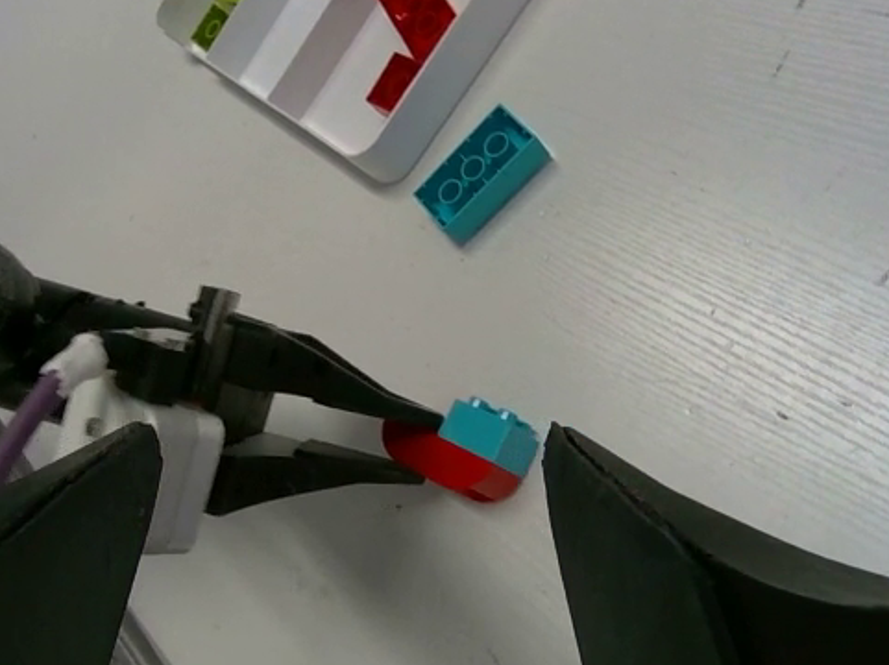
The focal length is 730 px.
(1) Which horizontal direction, as seen in the wrist camera image, should the blue brick @ (498, 159) be moved so it's aligned with the gripper?
Solution: left
(2) is the small red lego @ (403, 67) on the left or right of the robot's hand in this shot?
Solution: right
(3) Picture the gripper moving 0.51m forward the way it points: would its fingertips end up short of the blue brick @ (498, 159)? (Y/N)
Solution: N
